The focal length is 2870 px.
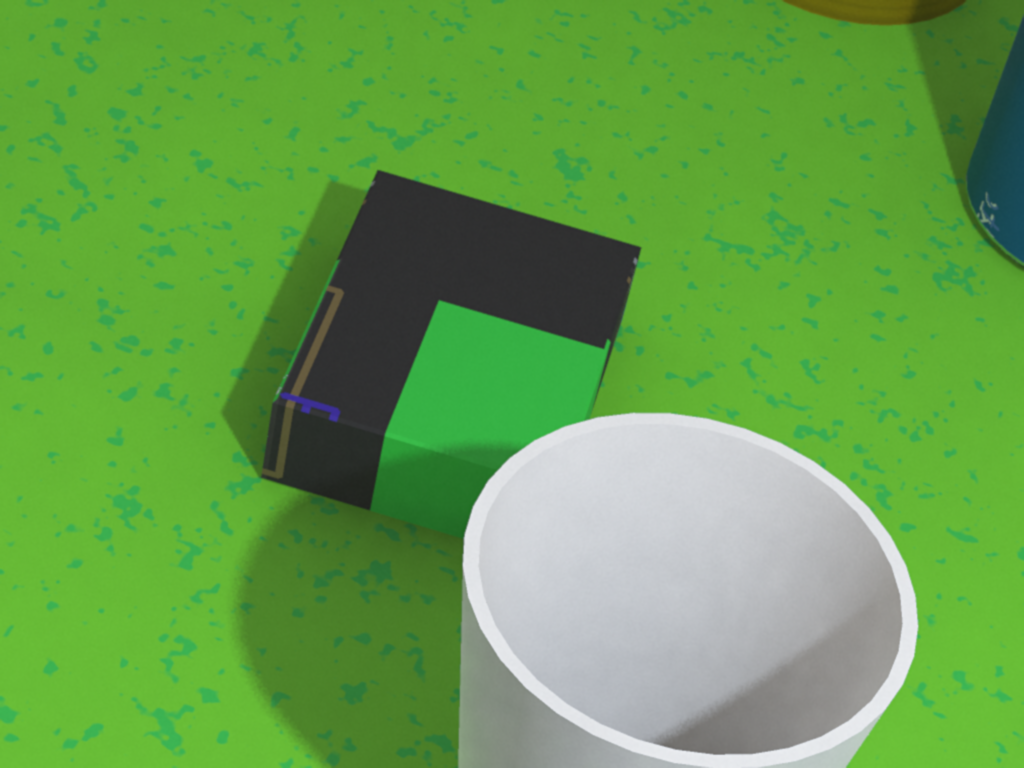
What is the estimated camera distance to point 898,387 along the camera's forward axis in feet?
2.44

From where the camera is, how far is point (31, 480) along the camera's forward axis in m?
0.67

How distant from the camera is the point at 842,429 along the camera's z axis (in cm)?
73.1

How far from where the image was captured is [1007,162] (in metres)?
0.77

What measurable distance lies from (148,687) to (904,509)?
19.8cm

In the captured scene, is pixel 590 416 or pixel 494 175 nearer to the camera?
pixel 590 416

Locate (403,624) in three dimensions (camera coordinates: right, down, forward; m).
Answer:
(-0.025, 0.055, 0.661)

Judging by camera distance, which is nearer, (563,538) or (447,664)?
(563,538)

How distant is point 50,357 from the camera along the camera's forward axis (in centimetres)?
70.2

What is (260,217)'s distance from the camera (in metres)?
0.75

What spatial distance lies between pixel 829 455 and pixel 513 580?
159 millimetres

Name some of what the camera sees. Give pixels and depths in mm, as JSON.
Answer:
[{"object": "box", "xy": [444, 351], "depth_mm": 687}]

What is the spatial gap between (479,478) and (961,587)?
12.5 centimetres

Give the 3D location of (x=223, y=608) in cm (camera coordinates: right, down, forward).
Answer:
(-6.6, 5.1, 65.6)

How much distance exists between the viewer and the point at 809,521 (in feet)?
1.92

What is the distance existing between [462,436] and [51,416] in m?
0.10

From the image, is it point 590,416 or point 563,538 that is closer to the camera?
point 563,538

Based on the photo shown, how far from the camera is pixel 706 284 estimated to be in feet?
2.50
